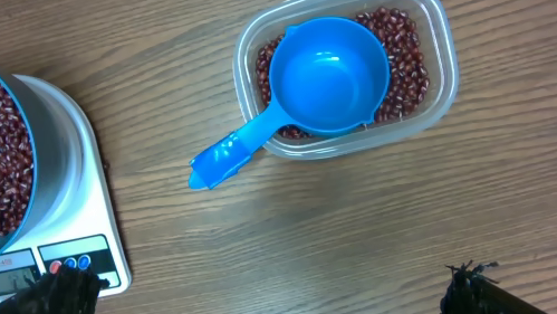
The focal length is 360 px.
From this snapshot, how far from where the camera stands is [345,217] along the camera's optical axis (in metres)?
0.346

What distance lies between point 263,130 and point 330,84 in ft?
0.268

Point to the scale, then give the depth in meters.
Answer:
(86, 200), 0.327 meters

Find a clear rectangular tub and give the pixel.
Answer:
[434, 82]

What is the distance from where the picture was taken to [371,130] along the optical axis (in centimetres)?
27.4

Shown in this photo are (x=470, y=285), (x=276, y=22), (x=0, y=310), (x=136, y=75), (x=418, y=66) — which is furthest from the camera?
(x=136, y=75)

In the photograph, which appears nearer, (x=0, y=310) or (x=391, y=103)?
(x=0, y=310)

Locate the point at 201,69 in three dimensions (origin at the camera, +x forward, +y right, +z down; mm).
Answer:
(340, -73, -82)

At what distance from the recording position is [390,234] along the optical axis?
34.6 cm

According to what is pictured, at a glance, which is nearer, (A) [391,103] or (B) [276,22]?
(B) [276,22]

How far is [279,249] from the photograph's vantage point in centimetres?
35.0

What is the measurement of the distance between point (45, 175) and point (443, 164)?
13.18 inches

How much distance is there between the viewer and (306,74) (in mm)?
304

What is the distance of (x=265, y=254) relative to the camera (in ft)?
1.149

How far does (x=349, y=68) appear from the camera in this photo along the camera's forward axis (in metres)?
0.306

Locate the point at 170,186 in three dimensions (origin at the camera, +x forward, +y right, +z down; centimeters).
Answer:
(34.8, -10.5, 2.8)

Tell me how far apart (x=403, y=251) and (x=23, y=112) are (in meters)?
0.334

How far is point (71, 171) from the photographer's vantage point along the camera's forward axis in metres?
0.308

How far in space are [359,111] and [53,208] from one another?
273mm

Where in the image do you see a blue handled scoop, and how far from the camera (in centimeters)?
[326,76], 30.7 centimeters
